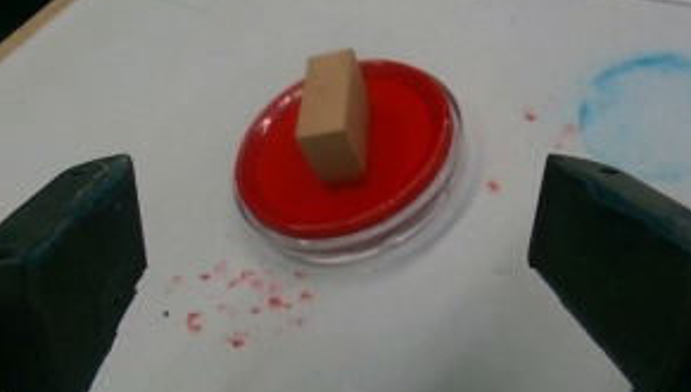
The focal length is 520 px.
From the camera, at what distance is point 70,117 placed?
278mm

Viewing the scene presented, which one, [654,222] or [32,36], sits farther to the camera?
[32,36]

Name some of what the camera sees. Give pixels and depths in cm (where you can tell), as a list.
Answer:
- small wooden stamp block [336,115]: 14.7 cm
- blue ink ring [673,117]

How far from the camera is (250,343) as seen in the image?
15.5 cm

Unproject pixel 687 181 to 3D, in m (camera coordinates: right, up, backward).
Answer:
(0.091, 0.004, -0.143)

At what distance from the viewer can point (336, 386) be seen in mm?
139

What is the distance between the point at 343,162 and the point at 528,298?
0.063 m

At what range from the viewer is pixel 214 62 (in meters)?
0.259

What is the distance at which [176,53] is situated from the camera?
0.278 meters

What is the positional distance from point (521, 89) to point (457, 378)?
0.103 metres

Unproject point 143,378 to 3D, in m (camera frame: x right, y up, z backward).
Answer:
(-0.065, -0.059, -0.159)

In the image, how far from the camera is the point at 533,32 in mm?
197

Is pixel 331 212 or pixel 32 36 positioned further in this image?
pixel 32 36

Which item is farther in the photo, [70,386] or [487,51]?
[487,51]

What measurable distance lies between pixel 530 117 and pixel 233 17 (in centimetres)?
17.6

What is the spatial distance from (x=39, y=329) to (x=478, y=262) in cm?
11.4

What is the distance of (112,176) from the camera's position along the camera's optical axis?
0.299ft

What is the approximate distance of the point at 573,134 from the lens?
164 mm
